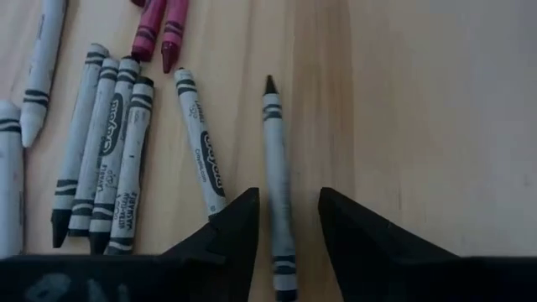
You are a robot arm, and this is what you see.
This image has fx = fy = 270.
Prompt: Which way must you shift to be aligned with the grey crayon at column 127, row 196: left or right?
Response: left

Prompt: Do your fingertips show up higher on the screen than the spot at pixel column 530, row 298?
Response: yes

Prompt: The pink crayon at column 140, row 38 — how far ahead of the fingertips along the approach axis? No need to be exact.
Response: 4 centimeters

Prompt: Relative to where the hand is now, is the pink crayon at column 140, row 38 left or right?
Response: left

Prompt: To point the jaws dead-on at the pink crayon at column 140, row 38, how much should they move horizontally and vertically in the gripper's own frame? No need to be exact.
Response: left: 7 centimeters / up: 6 centimeters

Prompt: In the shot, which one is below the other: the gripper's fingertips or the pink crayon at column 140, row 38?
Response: the gripper's fingertips

